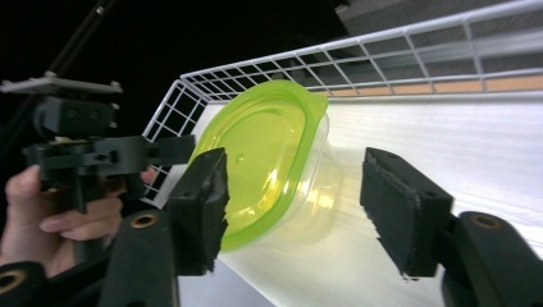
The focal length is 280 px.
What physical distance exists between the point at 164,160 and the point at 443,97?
345 millimetres

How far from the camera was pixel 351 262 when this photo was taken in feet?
1.114

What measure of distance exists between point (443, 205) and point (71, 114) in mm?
281

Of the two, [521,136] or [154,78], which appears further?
[154,78]

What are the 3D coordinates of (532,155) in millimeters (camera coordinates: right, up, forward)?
(258, -2, 273)

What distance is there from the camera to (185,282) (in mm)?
554

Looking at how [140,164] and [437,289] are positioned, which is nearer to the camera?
[140,164]

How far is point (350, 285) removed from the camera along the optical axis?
1.078ft

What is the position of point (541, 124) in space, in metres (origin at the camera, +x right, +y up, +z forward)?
(0.273, 0.029, 0.280)

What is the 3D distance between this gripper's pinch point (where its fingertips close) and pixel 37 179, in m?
0.219

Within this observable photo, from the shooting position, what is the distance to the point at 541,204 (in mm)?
252

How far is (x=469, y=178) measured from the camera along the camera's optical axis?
29.8 cm

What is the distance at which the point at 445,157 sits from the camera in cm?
32.4

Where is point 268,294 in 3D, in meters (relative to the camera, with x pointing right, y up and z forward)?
(-0.004, -0.207, 0.405)

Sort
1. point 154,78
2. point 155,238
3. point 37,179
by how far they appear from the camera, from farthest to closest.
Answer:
point 154,78
point 37,179
point 155,238

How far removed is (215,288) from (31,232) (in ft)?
1.070

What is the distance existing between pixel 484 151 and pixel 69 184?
0.402 meters

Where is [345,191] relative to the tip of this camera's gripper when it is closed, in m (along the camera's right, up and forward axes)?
(0.095, -0.047, 0.278)

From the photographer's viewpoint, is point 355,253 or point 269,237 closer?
point 355,253

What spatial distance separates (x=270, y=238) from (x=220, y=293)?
5.59 inches

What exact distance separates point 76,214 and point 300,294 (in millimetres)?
284

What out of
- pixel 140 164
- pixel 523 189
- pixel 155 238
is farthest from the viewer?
pixel 523 189

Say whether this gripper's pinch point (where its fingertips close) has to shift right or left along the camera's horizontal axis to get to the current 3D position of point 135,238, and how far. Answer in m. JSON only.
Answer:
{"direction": "left", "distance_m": 0.039}

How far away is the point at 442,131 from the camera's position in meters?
0.340

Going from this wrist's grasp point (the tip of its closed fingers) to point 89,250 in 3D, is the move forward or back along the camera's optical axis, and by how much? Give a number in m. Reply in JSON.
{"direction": "forward", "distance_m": 0.144}

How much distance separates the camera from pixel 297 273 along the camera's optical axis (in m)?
0.385

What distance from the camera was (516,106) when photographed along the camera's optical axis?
30.0cm
